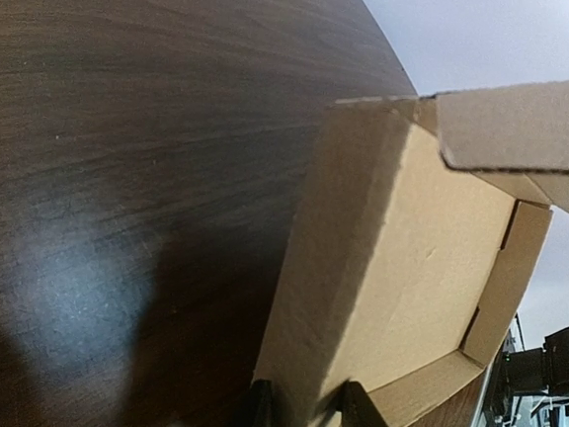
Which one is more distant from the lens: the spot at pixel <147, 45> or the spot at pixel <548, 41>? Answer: Of the spot at pixel <147, 45> and the spot at pixel <548, 41>, the one with the larger depth is the spot at pixel <548, 41>.
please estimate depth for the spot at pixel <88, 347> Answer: The spot at pixel <88, 347> appears at a camera distance of 9.2 centimeters.
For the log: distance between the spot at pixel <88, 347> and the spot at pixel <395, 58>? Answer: The spot at pixel <395, 58> lies at a distance from the spot at pixel <88, 347> of about 56.7 centimeters.
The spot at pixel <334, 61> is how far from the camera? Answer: The z-distance from the camera to the spot at pixel <334, 61> is 29.9 centimeters.
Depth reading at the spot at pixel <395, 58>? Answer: The distance from the camera to the spot at pixel <395, 58> is 49.8 centimeters.
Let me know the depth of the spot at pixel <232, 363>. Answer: The depth at the spot at pixel <232, 363> is 13.2 centimeters.
